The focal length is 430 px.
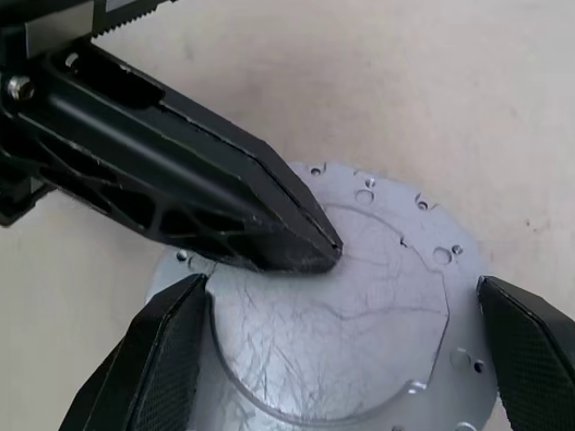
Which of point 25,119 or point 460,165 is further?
point 460,165

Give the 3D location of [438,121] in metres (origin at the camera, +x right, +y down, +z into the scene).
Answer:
(0.063, -0.039, 0.178)

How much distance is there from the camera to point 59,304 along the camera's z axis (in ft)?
0.462

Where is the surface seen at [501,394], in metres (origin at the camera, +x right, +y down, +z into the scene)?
(0.044, 0.037, 0.086)

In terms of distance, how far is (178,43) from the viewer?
199mm

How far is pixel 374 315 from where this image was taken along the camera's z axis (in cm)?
9.4

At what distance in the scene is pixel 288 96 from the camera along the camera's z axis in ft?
0.607

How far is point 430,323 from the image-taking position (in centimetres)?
9.3

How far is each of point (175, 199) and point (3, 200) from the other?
0.052 m

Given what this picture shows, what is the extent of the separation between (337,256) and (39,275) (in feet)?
0.354

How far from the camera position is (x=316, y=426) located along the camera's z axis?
0.083 meters

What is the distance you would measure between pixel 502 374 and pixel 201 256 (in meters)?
0.075

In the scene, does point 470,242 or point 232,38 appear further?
point 232,38

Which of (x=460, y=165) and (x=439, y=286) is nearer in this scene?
(x=439, y=286)

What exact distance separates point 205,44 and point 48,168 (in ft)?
0.422

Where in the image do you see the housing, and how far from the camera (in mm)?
(334,337), 92 mm

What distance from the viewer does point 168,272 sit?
0.112m

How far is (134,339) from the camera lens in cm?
7.5
